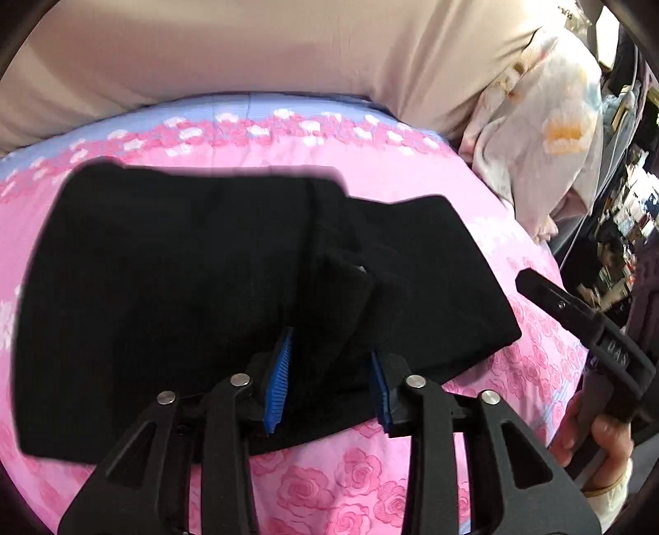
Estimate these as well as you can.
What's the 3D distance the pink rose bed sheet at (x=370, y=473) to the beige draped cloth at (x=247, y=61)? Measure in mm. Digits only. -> 519
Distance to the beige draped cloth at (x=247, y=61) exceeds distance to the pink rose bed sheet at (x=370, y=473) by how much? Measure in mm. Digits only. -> 173
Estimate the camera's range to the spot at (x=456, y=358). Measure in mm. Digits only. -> 161
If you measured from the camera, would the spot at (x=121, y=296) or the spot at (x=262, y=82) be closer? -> spot at (x=121, y=296)
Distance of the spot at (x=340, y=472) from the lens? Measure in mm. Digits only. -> 112
